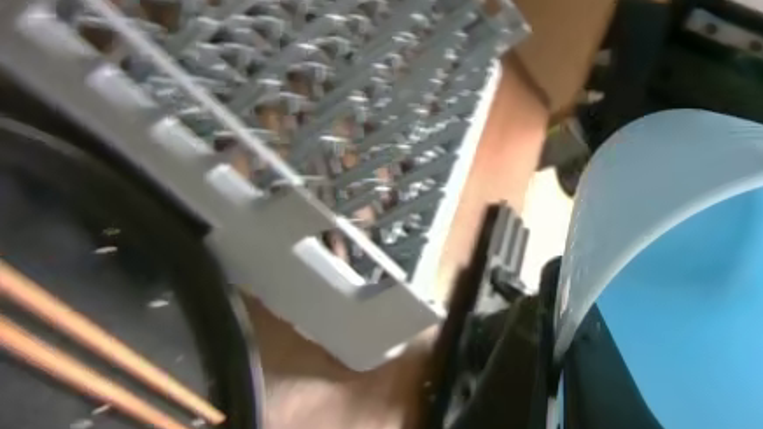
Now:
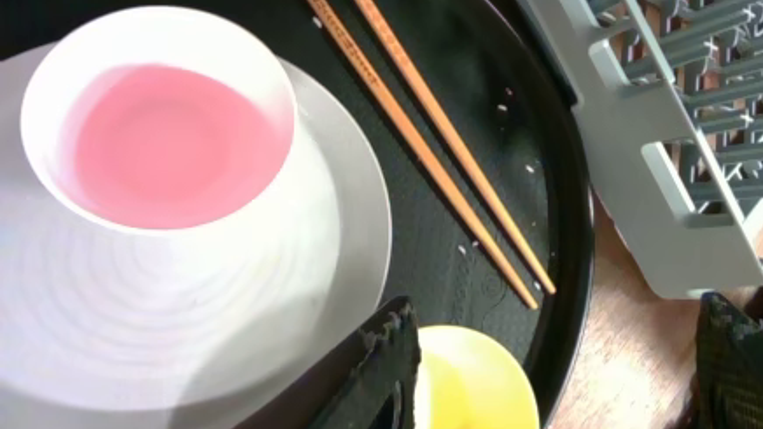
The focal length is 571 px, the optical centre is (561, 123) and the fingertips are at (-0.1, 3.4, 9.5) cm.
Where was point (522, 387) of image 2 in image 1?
out of view
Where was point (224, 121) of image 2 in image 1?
out of view
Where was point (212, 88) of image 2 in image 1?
out of view
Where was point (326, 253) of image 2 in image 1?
out of view
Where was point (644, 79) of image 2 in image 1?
[281, 183]
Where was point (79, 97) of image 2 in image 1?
out of view
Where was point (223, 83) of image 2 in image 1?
out of view
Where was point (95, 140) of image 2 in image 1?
out of view
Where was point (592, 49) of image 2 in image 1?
[210, 175]
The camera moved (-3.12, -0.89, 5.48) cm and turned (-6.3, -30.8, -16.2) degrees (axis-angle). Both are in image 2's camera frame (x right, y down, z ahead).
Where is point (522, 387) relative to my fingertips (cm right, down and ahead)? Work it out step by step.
Same point in image 1: out of view, so can't triangulate
Depth ≈ 29.5 cm
Right of the camera ≈ -2.0 cm
Down from the camera ≈ 13.8 cm
From the fingertips = (right, down, depth) − fingertips = (-2.0, 13.8, 29.5) − (-0.1, 3.4, 9.5) = (-1.9, 10.4, 20.0) cm
If I closed now, would that point be between the fingertips? no
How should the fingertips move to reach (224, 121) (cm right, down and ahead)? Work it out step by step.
Same point in image 1: out of view, so can't triangulate
Depth ≈ 21.4 cm
Right of the camera ≈ -12.8 cm
Down from the camera ≈ -0.1 cm
From the fingertips = (right, down, depth) − fingertips = (-12.8, -0.1, 21.4) − (-0.1, 3.4, 9.5) = (-12.7, -3.5, 11.9) cm
If I closed now, would that point be between the fingertips? no
